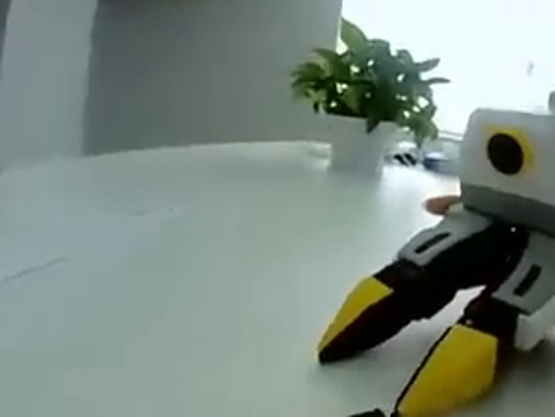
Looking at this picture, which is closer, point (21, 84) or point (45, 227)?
point (45, 227)

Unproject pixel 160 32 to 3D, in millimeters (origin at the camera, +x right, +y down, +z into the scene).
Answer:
(-958, -1432, 2830)

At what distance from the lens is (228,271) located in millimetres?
267

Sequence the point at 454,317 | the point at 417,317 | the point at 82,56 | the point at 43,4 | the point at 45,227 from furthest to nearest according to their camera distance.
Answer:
the point at 82,56, the point at 43,4, the point at 45,227, the point at 454,317, the point at 417,317

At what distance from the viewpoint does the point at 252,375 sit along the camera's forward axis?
0.519 feet

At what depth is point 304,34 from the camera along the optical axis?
2368mm

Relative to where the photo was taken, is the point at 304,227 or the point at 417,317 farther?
the point at 304,227

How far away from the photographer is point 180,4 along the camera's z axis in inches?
107.39

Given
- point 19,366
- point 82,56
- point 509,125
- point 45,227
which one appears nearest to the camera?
point 19,366

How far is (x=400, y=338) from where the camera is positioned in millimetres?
195

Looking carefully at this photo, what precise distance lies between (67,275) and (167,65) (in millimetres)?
2939

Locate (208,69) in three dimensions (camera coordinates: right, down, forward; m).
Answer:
(-0.513, -1.013, 2.689)

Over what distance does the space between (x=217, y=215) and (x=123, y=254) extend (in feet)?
0.462

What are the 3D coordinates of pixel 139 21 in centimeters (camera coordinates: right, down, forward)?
(-118.2, -160.8, 290.6)

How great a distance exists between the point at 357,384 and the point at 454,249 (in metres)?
0.088

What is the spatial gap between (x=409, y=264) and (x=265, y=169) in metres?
0.588

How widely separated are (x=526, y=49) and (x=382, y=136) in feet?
5.735

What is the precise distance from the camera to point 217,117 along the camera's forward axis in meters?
2.712

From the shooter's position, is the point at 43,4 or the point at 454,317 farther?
the point at 43,4

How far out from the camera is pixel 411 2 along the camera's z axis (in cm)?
213.4

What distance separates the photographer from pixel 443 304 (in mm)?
197

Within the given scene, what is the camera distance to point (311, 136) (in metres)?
2.445

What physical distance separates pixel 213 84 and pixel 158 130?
605 mm
